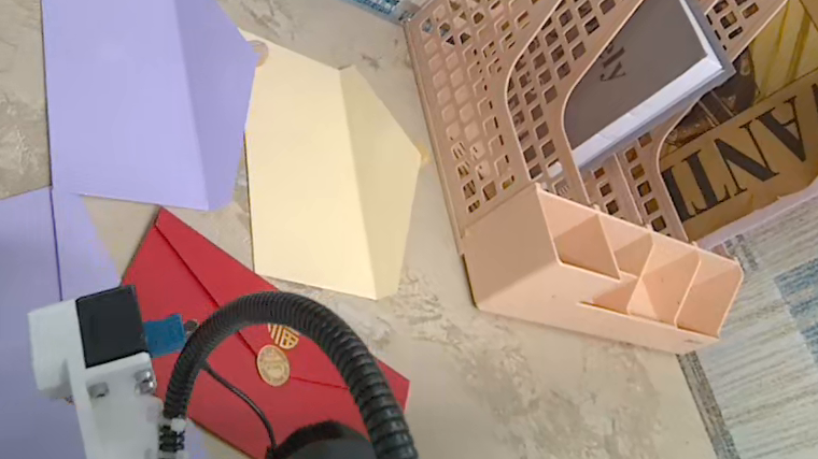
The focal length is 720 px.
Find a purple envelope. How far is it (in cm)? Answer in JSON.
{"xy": [152, 62], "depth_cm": 53.7}
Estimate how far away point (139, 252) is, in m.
0.448
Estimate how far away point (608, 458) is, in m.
0.618
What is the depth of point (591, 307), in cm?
63.6
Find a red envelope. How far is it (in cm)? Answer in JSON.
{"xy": [187, 277], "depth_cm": 45.9}
